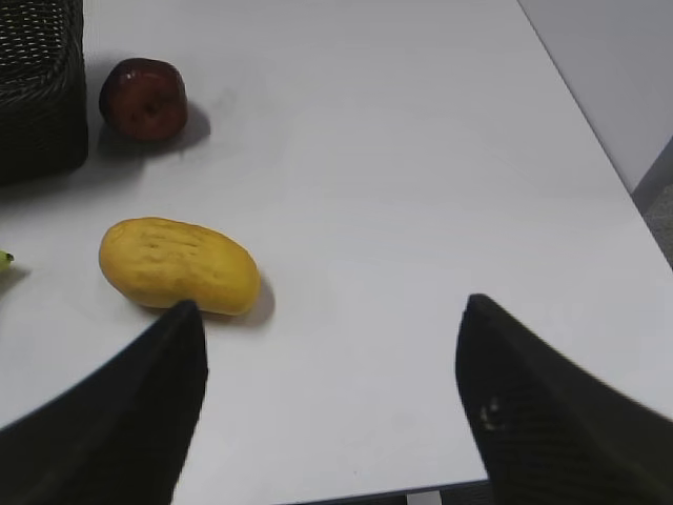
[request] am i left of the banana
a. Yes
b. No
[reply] b.
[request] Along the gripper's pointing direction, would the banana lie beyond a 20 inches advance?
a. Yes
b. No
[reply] b.
